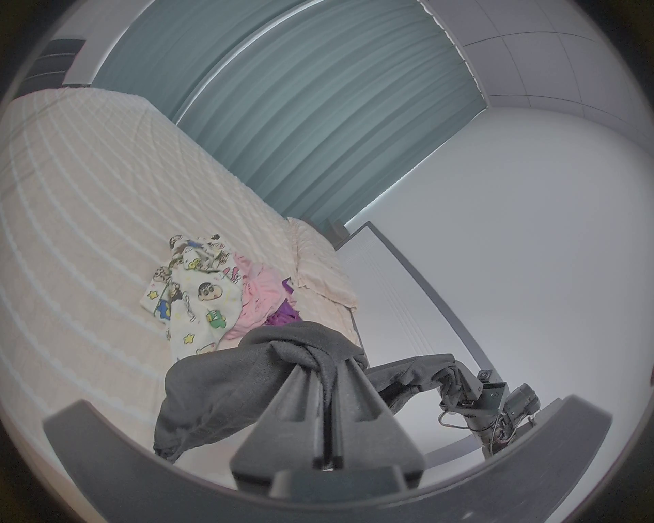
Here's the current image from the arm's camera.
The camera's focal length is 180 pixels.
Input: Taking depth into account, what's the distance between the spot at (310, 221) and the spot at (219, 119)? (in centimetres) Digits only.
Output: 122.1
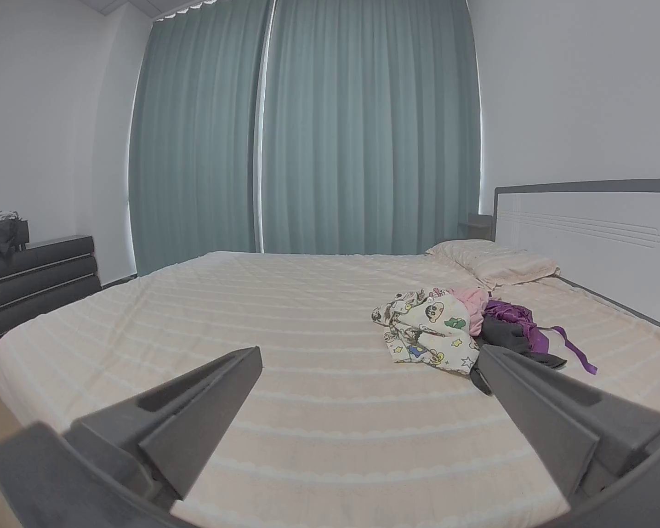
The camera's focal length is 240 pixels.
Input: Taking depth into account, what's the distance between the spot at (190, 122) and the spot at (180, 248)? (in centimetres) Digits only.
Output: 115.7
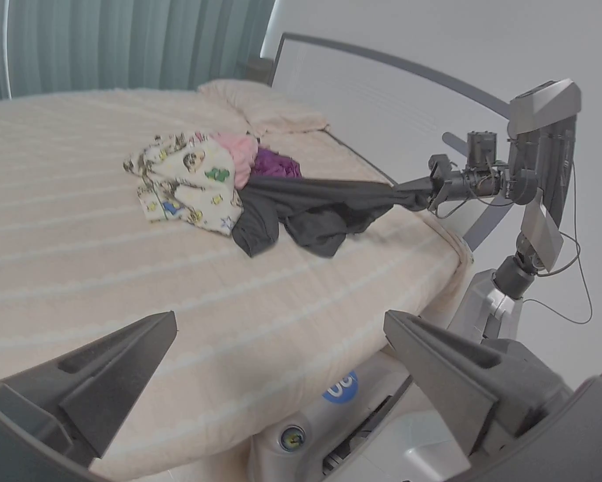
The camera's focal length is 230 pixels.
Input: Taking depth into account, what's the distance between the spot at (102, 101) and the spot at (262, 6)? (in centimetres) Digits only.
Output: 130.2
